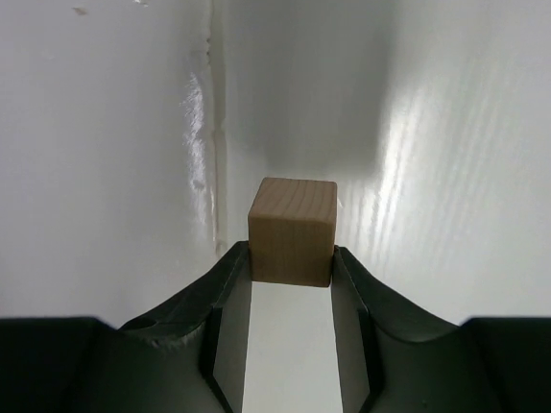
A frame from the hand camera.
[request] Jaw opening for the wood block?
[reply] ~0.029 metres
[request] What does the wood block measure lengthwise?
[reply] ~0.042 metres
